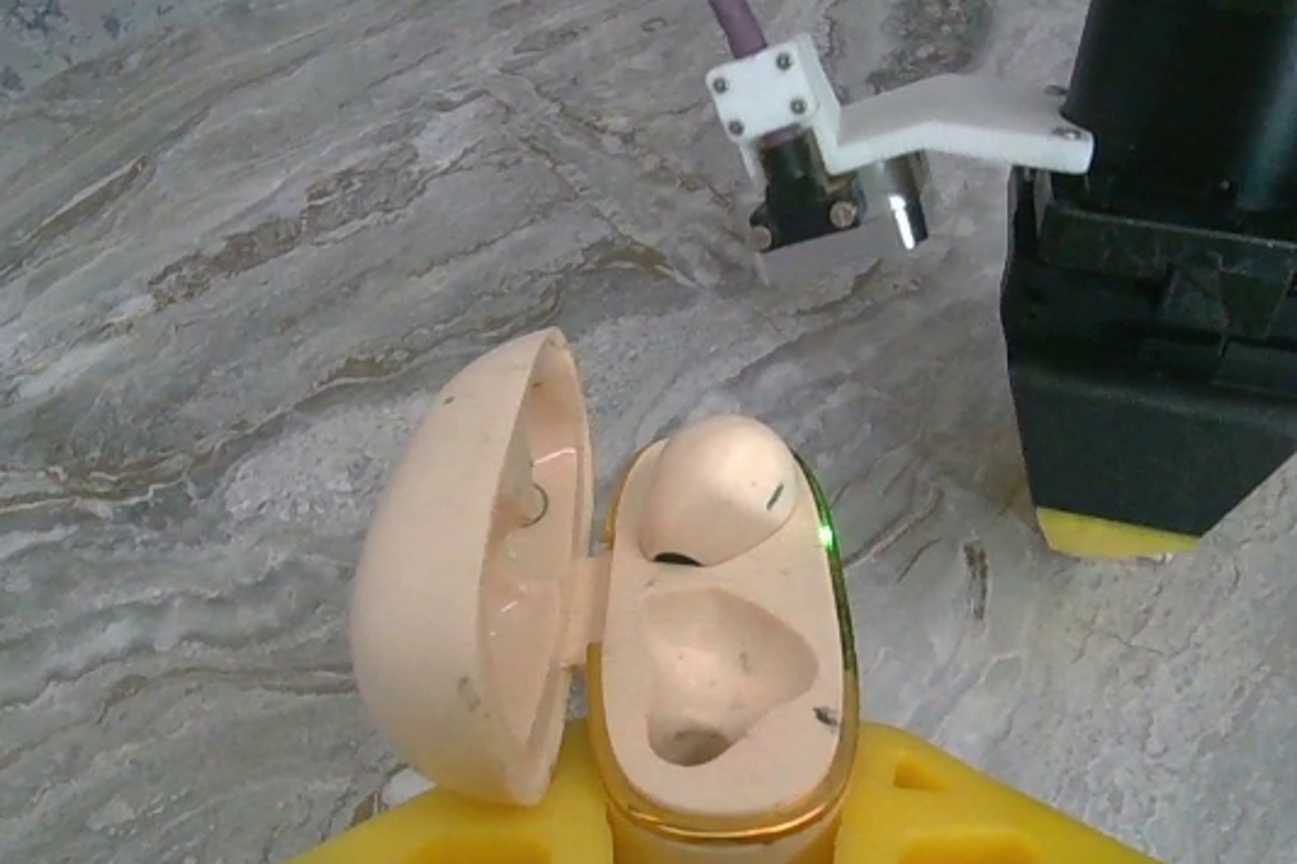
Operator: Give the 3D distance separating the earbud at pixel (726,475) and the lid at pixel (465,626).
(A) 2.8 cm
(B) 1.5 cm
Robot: A
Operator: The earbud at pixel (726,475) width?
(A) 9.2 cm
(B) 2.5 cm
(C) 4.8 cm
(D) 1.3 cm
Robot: D
